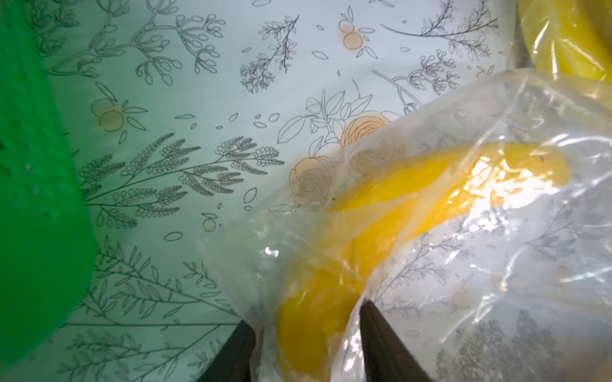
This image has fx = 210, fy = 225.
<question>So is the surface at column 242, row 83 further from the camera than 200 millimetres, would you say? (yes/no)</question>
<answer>no</answer>
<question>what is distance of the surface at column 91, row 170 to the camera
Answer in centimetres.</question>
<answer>10.0</answer>
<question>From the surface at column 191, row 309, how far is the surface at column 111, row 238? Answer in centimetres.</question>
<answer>4.7</answer>
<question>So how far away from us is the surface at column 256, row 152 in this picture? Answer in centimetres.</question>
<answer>11.4</answer>
